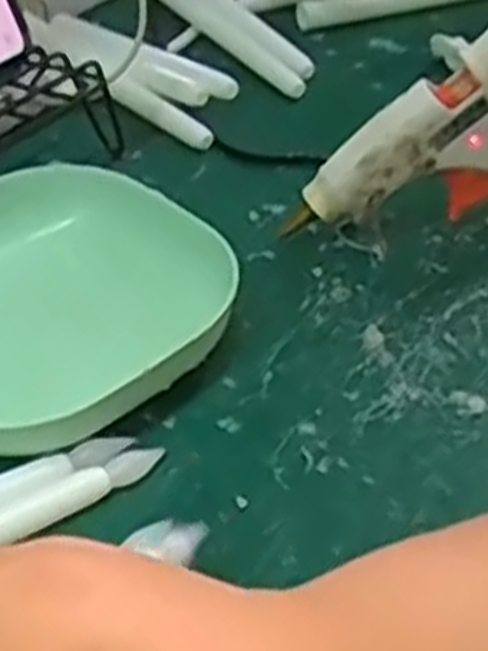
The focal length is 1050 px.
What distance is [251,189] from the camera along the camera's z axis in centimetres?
51.6

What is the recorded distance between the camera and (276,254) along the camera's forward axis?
0.476 m

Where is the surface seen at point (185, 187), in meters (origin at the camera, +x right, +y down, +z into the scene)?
(-0.029, -0.069, 0.524)

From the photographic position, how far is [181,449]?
39.0cm

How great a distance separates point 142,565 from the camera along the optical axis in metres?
0.246

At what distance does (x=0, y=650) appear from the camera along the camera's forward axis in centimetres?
20.1

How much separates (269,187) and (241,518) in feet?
0.657

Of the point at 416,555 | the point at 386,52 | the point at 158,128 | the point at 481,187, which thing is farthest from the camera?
the point at 386,52

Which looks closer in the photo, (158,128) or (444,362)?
(444,362)

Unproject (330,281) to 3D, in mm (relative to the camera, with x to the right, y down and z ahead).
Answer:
(38, -19, 460)

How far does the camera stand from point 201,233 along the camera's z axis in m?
0.439

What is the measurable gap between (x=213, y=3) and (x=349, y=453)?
349 mm

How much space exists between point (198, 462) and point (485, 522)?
0.449 feet

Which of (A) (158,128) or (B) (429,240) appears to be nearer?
(B) (429,240)

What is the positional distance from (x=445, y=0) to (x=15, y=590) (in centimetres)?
51.4

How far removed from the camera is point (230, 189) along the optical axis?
0.518 m

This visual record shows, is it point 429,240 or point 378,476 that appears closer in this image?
point 378,476

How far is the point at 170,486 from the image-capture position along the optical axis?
14.89 inches

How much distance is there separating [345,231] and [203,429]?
135 millimetres

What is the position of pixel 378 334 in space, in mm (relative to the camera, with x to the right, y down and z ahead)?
(55, 4, 433)

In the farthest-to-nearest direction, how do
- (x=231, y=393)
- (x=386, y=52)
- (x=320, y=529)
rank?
(x=386, y=52), (x=231, y=393), (x=320, y=529)

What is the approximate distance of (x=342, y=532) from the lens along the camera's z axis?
36.1 centimetres

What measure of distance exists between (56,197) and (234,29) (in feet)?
0.680
